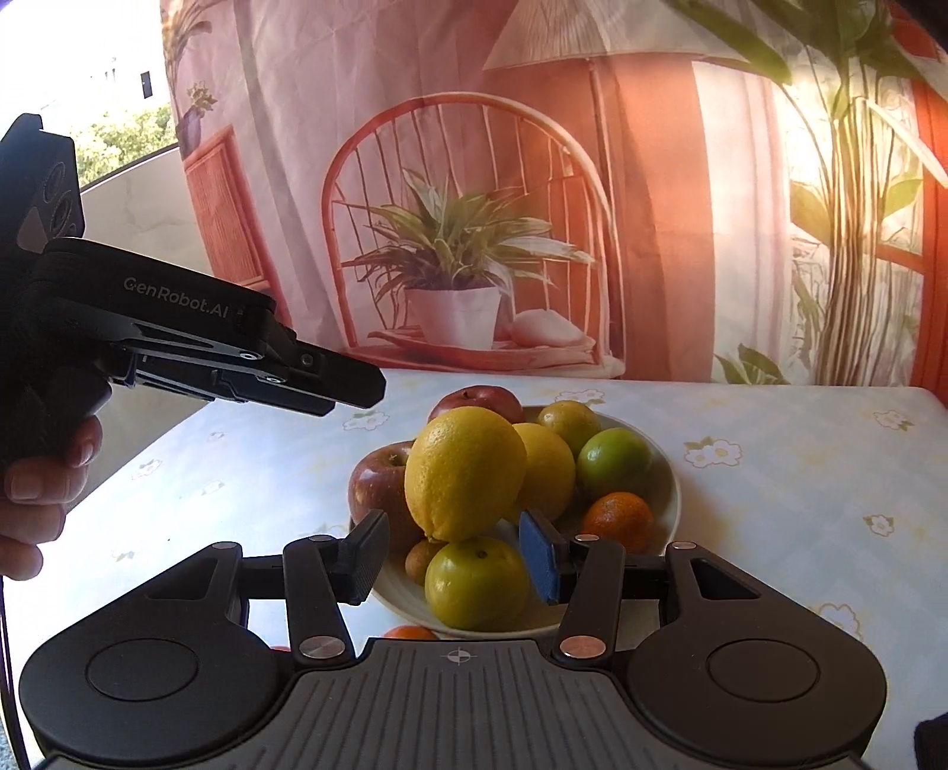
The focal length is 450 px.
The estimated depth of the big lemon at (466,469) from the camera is 189 mm.
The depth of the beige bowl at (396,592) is 220 mm.
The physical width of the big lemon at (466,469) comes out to 60 mm.
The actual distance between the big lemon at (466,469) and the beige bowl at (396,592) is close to 84 mm.
